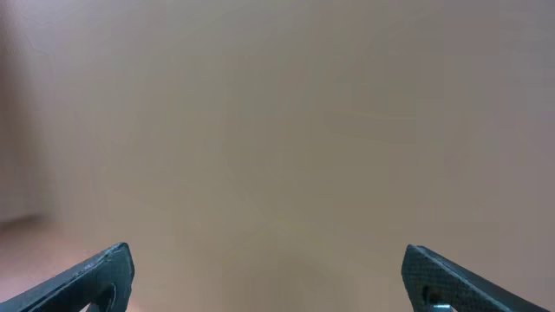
Estimate depth: pixel x=57, y=105. (in mm) 645 mm
If I drew a straight line from pixel x=195, y=40 to pixel x=505, y=254, how long would it be, in mm? 462 mm
please estimate depth for pixel x=89, y=124
(in mm) 588 mm
How far away does pixel x=195, y=40 sit from the point where this was shot, in mm? 417 mm
